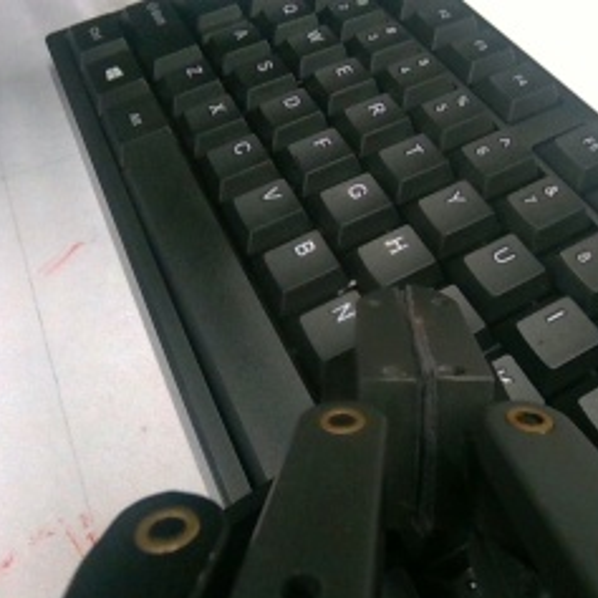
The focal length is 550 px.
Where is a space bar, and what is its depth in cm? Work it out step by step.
Pixel: (253, 382)
Opposite edges: (183, 319), (250, 290)
Size in pixels = sqrt((250 - 183)**2 + (319 - 290)**2) = 73 px
Real size ~ 1.6 cm
Depth = focal length * real size / size in pixels = 550 * 1.6 / 73 = 12.1 cm
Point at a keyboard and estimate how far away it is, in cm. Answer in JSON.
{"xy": [344, 152], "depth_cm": 14.0}
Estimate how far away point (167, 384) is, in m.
0.13
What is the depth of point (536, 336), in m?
0.11
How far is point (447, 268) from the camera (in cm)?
12.4
